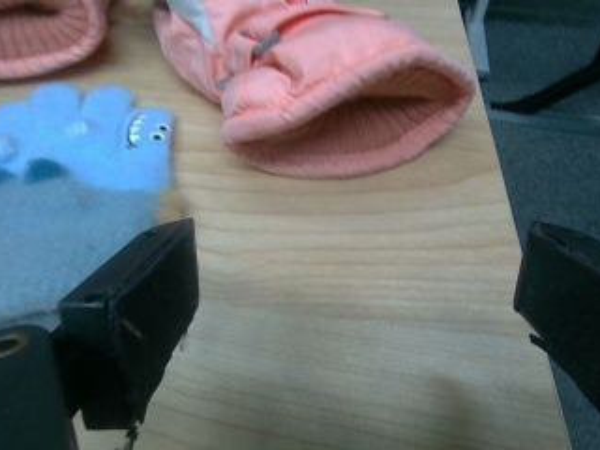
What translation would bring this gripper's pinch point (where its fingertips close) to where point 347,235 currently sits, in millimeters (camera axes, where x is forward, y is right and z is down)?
(36, 4, -3)

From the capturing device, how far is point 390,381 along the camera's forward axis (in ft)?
0.37

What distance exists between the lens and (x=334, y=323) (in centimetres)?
12.5

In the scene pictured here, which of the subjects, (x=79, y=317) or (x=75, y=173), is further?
(x=75, y=173)

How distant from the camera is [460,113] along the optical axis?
0.17m

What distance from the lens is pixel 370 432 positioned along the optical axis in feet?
0.35

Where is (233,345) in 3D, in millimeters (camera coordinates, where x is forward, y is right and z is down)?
(121, -19, 36)

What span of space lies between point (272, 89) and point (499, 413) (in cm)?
12.2

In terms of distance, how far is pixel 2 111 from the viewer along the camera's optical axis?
7.33 inches

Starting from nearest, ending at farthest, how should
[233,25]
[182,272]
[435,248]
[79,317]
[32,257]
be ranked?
[79,317] → [182,272] → [32,257] → [435,248] → [233,25]

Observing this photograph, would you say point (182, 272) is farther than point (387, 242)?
No

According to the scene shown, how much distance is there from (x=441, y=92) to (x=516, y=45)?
160.4 cm

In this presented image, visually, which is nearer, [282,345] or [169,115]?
[282,345]

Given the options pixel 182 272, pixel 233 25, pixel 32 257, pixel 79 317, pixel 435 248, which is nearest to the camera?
pixel 79 317

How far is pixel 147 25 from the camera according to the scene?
0.25m

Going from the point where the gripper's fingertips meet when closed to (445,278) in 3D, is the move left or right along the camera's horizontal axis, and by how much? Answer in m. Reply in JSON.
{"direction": "right", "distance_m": 0.036}

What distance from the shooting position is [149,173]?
0.15m

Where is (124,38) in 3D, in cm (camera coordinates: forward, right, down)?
(24.2, -10.2, -10.9)

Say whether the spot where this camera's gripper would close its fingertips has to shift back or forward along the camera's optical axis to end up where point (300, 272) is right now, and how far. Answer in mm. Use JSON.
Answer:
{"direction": "forward", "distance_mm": 25}

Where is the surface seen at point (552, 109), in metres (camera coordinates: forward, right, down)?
(1.181, 0.754, -0.345)

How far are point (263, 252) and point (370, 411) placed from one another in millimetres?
62

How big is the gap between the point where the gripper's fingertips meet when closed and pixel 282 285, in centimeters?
3.2

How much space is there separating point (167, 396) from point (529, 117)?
1339 millimetres

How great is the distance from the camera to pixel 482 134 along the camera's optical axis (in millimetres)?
184

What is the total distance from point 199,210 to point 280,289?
4.6cm

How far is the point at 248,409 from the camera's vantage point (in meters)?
0.11
